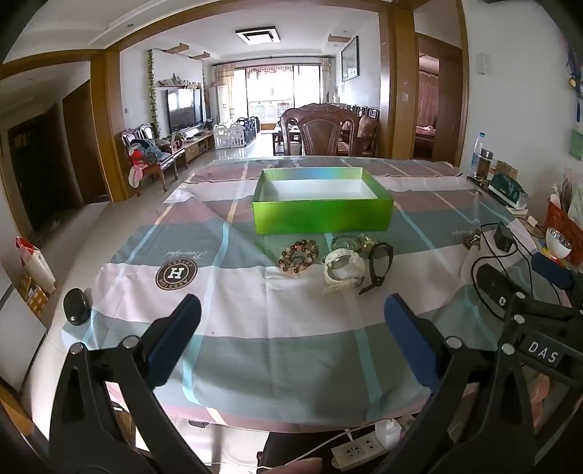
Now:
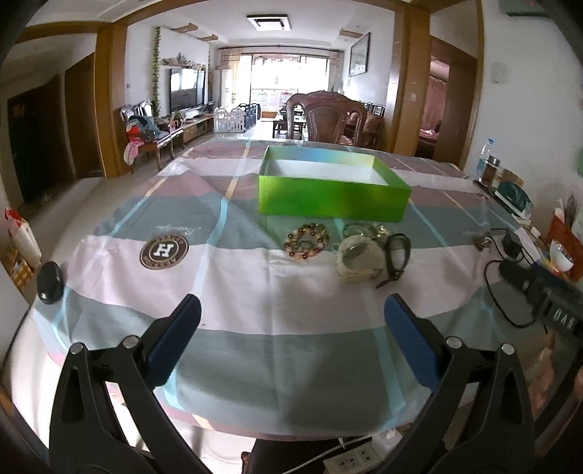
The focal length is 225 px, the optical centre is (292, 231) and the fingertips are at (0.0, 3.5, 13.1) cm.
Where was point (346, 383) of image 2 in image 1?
[331, 376]
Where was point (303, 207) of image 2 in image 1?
[295, 225]
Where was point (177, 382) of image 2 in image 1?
[193, 380]
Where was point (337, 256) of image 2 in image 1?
[324, 268]
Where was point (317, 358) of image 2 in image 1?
[306, 357]
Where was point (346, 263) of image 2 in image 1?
[331, 274]
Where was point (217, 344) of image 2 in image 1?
[225, 349]
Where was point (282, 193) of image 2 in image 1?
[276, 215]
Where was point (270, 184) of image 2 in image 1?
[264, 208]
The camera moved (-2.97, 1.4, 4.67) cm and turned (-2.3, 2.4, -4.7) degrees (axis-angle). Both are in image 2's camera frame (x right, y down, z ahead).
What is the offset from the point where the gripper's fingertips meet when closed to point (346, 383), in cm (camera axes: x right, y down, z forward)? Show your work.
Match in image 1: (331, 376)
Lens distortion: too large to triangulate
Depth ≈ 16.9 cm
Right of the camera ≈ 5.1 cm
Down from the camera ≈ 14.2 cm
Offset = (right, down, depth) - fingertips = (5.1, 14.2, 16.9) - (0.0, 3.5, 13.1) = (5.1, 10.7, 3.8) cm
Between the fingers? no
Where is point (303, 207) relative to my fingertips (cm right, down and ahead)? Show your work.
Match in image 1: (295, 225)
Lens distortion: small
With the camera's turn undone = (295, 225) rotated by (2.3, -2.4, 4.7) degrees = (286, 216)
Shift in x = 286 - 303 = -17 px
Pixels from centre = 286 - 292 = -6 px
Depth = (focal length * move right - pixels from centre * move ahead) / shift = (225 * (-2.97) - (-6) * 4.67) / (-17) = (-668.25 - (-28.02)) / (-17) = -640.23 / (-17) = 37.7 cm
Right of the camera = (x - centre x) * depth / focal length = (303 - 292) * 37.7 / 225 = 1.8 cm
Down from the camera = (y - centre y) * depth / focal length = (207 - 231) * 37.7 / 225 = -4.0 cm
Offset = (right, down, depth) - fingertips = (1.8, -4.0, 37.7) - (0.0, 3.5, 13.1) = (1.8, -7.5, 24.6) cm
Between the fingers? no
